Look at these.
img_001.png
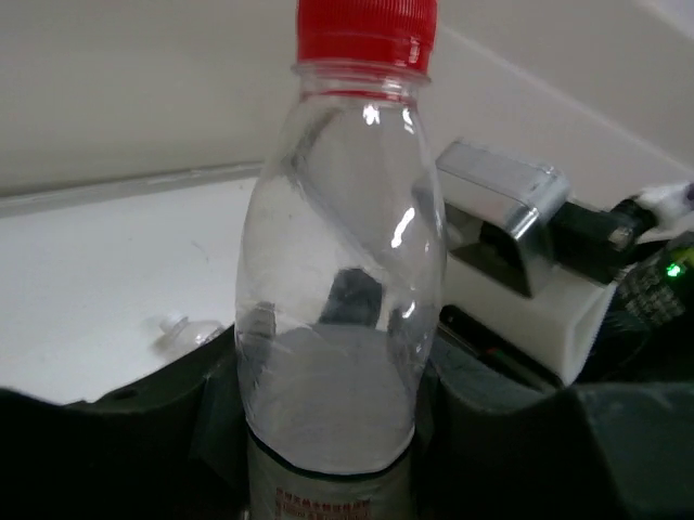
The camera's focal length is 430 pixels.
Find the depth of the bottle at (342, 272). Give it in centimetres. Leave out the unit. 7.9
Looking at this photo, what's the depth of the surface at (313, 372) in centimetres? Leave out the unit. 8.1
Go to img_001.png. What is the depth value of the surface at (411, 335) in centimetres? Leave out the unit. 8.6
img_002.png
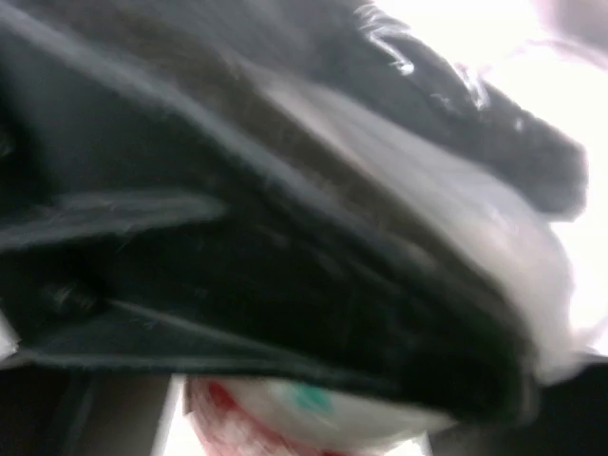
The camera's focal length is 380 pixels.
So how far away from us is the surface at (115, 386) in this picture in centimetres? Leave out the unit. 6.0
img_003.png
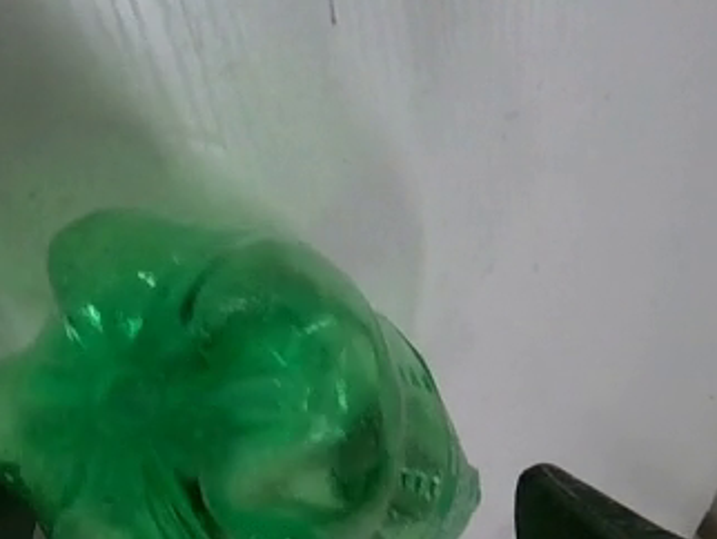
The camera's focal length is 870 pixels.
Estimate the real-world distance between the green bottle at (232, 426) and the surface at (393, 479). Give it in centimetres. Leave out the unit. 3.4
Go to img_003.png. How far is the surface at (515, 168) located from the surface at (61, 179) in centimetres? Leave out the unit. 11.8
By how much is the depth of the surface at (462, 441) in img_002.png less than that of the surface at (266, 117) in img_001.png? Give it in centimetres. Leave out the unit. 74.2
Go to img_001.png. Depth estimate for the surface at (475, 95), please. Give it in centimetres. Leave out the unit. 69.5
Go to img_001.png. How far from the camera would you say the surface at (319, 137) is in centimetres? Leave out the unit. 8.2
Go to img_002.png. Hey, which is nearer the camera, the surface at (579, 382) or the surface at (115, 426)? surface at (579, 382)
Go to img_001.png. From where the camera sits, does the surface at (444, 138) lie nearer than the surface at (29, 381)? no
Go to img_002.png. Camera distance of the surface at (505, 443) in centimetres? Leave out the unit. 4.3
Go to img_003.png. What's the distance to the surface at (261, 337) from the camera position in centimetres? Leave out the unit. 11.2
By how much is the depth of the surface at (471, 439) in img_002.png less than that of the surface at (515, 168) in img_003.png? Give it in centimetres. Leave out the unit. 16.7
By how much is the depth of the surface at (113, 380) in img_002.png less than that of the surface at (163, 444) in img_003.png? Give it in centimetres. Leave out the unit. 5.0
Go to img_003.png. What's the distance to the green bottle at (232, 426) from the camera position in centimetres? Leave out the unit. 10.8
